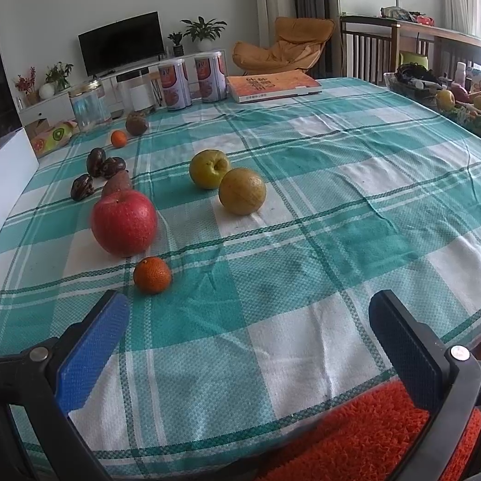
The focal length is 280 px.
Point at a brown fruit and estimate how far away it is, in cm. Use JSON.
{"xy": [242, 193], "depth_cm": 27.7}
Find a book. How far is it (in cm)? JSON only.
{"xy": [260, 87], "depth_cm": 61.8}
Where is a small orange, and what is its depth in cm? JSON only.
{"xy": [152, 274], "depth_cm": 21.9}
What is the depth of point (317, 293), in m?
0.213
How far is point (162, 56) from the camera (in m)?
2.531
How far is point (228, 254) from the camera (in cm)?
25.6
